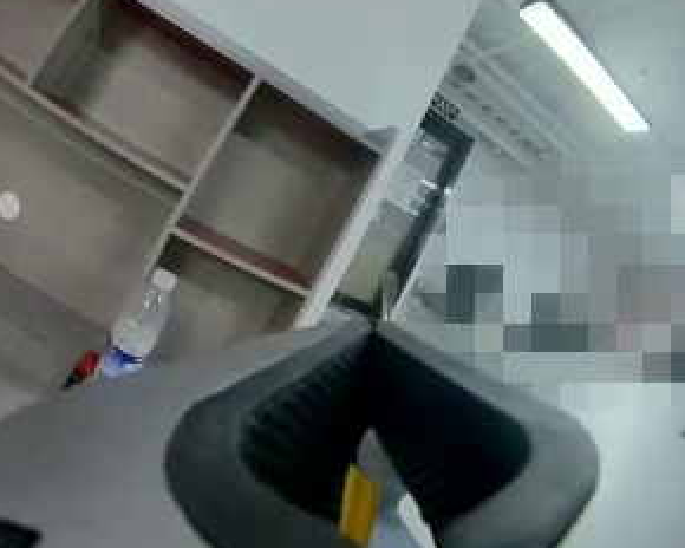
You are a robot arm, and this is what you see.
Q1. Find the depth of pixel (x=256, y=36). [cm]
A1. 56 cm

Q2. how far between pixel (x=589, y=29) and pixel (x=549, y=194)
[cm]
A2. 235 cm

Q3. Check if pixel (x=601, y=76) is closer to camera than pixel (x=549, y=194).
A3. yes

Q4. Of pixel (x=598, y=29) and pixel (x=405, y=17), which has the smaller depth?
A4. pixel (x=405, y=17)

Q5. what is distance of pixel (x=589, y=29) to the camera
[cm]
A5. 157 cm

